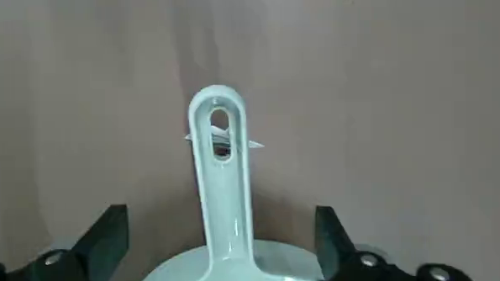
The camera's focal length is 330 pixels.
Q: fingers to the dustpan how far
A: About 9.1 cm straight-line.
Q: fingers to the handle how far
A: About 5.0 cm straight-line.
